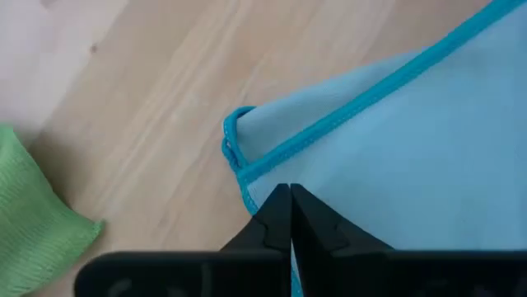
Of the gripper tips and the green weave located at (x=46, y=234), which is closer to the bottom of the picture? the green weave located at (x=46, y=234)
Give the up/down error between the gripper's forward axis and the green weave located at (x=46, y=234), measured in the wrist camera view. 2.7 cm down
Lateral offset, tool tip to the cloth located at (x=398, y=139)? 5.1 cm right
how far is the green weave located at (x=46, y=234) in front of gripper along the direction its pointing 0.9 cm
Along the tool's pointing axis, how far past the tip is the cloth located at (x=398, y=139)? 2.1 cm
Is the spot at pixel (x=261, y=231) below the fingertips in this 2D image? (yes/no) yes
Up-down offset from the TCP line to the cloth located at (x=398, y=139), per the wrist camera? 1.9 cm up
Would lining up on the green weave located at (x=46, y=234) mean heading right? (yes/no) no
